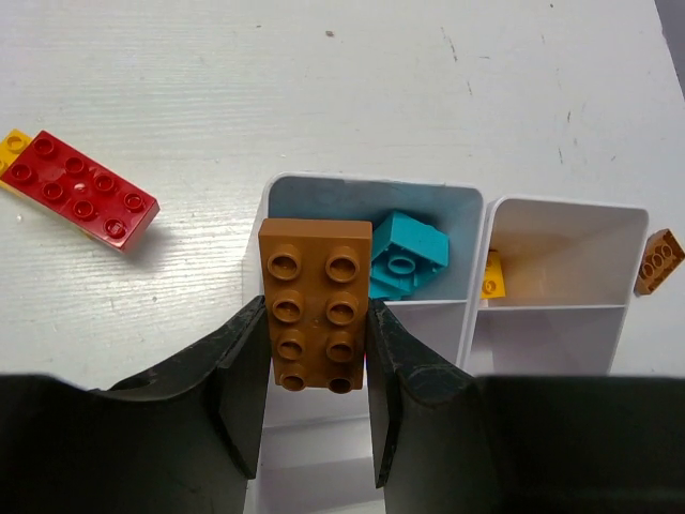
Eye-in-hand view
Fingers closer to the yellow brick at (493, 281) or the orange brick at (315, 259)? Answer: orange brick
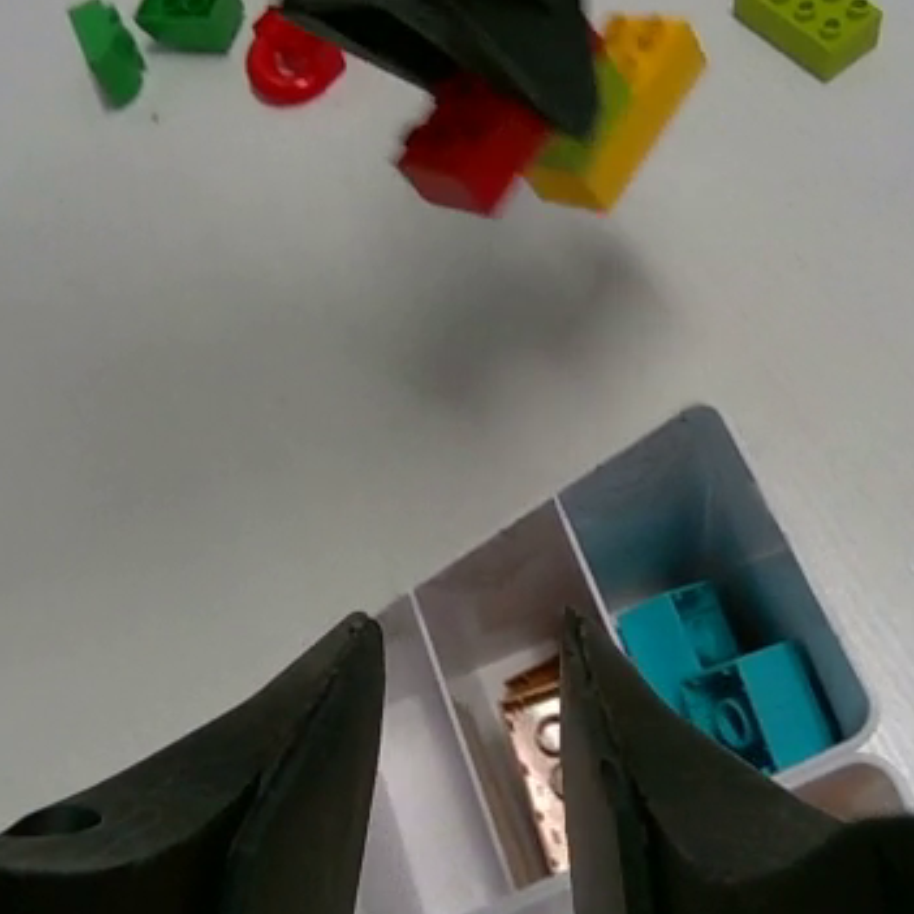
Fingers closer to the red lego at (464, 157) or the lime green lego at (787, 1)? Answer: red lego
